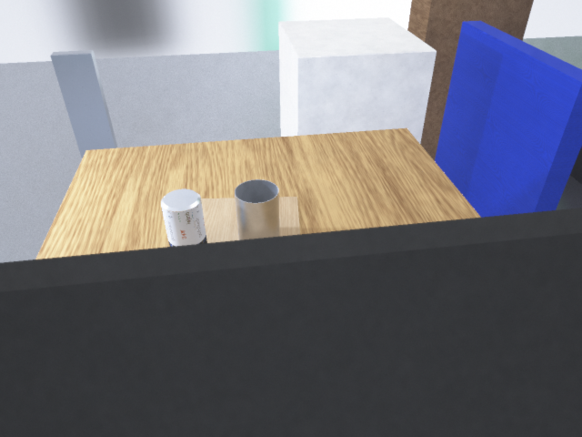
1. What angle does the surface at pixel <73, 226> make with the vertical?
90 degrees
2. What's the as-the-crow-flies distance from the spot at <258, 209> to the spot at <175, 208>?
138 millimeters
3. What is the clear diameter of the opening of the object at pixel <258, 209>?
76 millimeters
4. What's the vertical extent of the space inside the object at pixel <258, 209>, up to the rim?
105 millimeters
